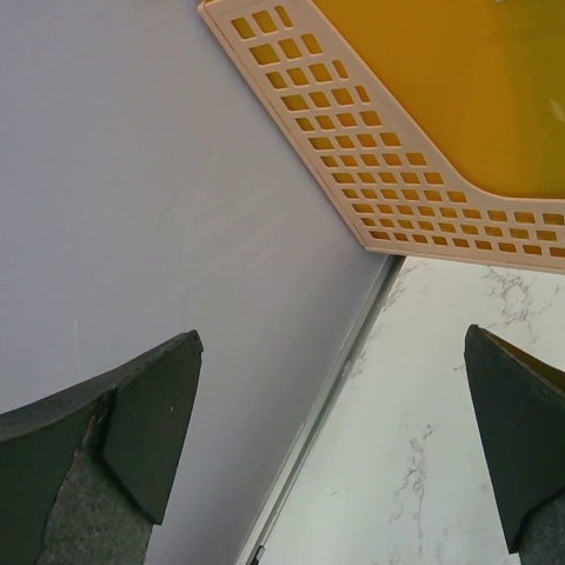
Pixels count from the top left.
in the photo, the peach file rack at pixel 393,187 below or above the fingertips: above
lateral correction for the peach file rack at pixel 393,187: right
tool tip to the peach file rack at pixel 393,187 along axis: 226 millimetres
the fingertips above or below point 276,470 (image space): above
